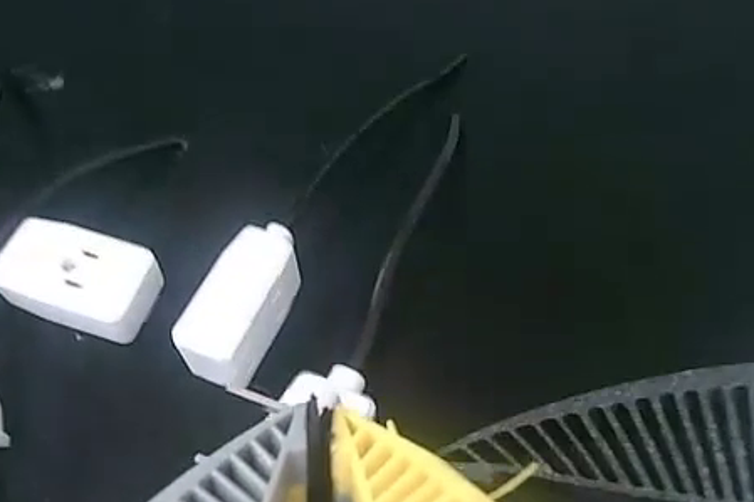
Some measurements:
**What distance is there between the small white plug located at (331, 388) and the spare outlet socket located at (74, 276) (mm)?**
94 millimetres.

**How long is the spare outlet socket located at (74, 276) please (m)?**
0.05 metres.

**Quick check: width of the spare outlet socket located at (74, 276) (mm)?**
33 millimetres.

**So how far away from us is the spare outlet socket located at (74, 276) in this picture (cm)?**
25 centimetres.

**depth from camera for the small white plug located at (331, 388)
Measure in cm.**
24 centimetres.

